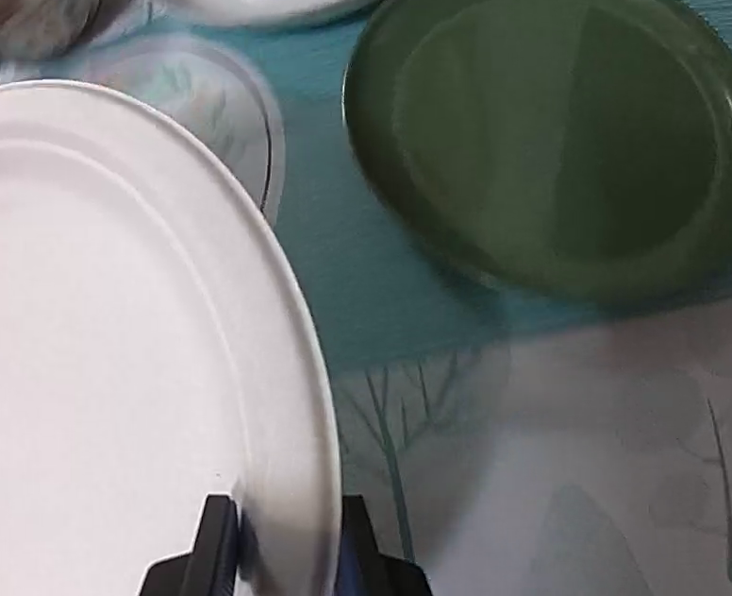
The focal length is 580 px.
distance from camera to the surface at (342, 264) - 22.5 cm.
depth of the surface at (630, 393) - 18.9 cm.
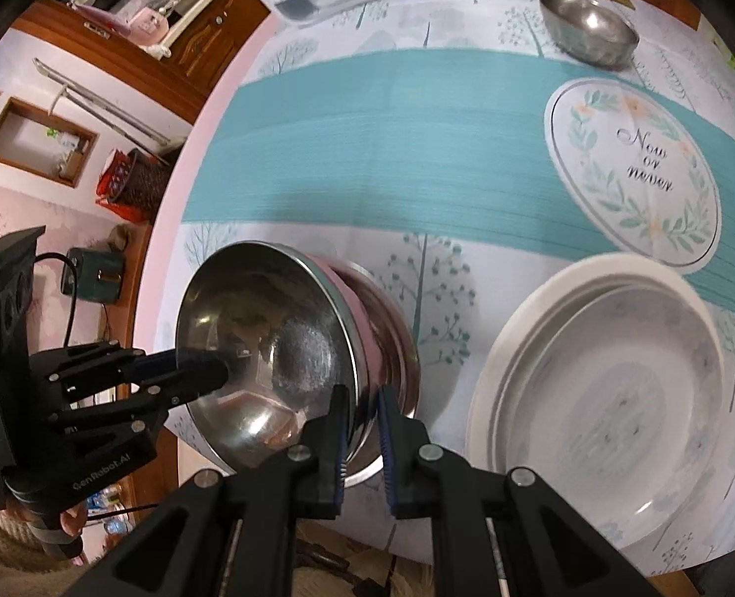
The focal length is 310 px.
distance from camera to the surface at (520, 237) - 19.2 cm.
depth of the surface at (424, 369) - 20.2 cm.
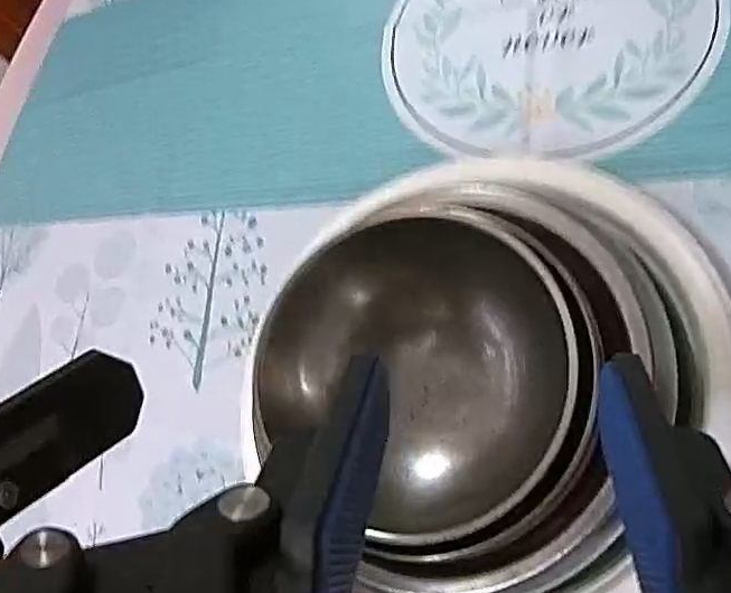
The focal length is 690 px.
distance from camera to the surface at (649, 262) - 26.4 cm.
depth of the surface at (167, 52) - 50.0 cm.
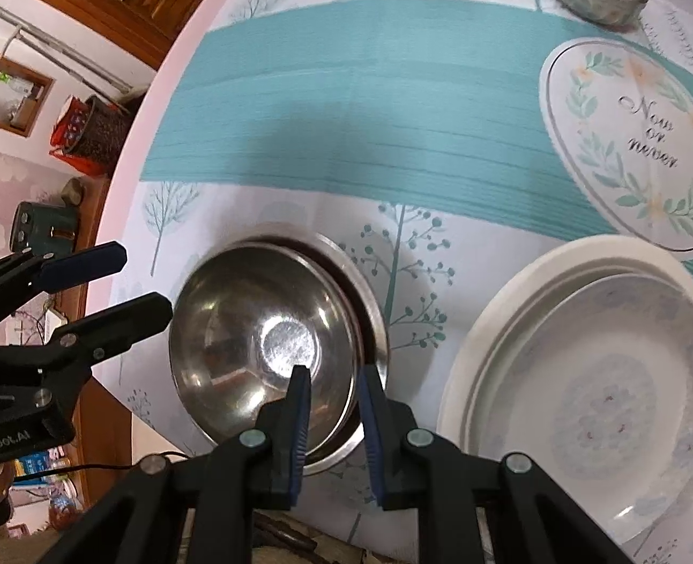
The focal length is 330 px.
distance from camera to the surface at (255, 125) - 26.4 cm.
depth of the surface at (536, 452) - 15.7 cm.
